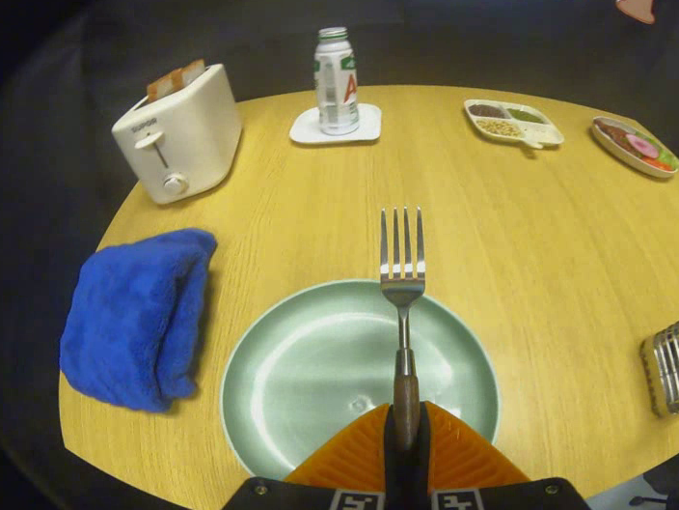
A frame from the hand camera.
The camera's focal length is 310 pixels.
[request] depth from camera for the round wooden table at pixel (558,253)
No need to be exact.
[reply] 0.27 m.
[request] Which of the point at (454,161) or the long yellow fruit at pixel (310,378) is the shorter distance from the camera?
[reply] Can't see any long yellow fruit.
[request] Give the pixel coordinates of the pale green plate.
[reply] (288,379)
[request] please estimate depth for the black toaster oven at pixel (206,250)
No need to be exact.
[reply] Not in view.
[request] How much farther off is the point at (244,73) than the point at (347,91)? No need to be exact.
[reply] 0.16 m.
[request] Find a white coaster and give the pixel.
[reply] (307,129)
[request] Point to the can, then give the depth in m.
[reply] (337,81), 0.35 m
